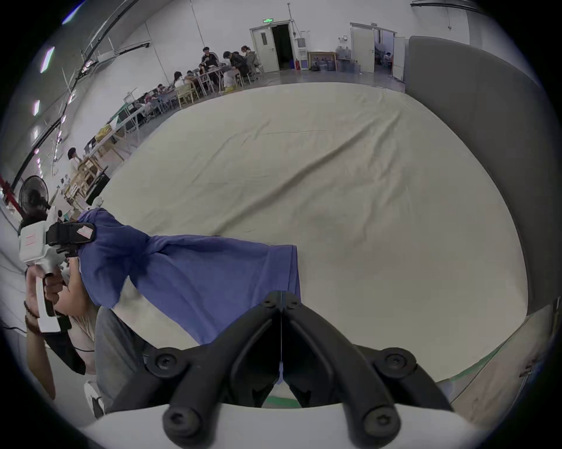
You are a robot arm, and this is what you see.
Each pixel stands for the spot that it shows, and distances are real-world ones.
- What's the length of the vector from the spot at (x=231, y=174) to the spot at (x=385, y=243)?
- ~357 millimetres
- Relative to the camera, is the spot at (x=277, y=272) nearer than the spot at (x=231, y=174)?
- yes
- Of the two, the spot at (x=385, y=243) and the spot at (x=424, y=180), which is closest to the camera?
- The spot at (x=385, y=243) is nearer.
